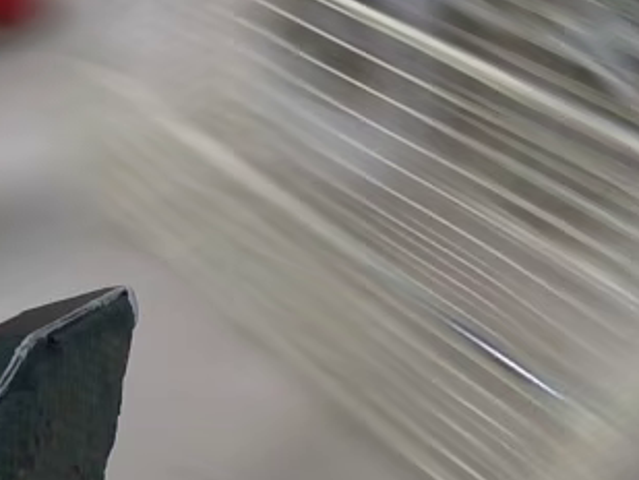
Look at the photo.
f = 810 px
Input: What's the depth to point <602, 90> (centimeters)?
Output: 31.1 centimeters.
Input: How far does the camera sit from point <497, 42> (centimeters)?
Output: 34.2 centimeters.
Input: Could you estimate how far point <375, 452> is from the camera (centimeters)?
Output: 31.1 centimeters.
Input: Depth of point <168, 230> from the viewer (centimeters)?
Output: 40.2 centimeters.
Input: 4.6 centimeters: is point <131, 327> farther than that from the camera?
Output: Yes.
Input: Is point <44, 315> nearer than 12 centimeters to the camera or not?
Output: Yes.
